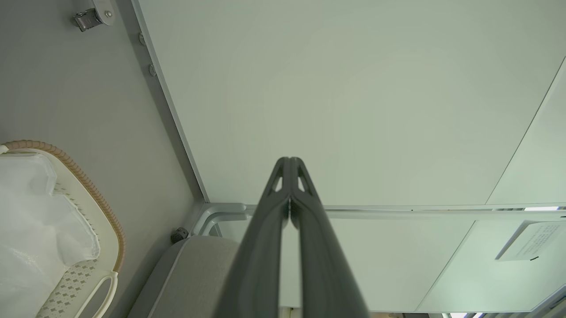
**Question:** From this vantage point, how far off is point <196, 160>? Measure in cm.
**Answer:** 80.9 cm

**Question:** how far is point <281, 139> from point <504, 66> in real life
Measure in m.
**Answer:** 0.639 m

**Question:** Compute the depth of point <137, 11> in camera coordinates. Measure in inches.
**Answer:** 22.0 in

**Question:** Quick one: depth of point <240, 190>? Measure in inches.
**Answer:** 34.5 in

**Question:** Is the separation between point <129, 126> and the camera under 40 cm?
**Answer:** No

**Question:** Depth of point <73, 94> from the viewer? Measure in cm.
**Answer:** 45.8 cm

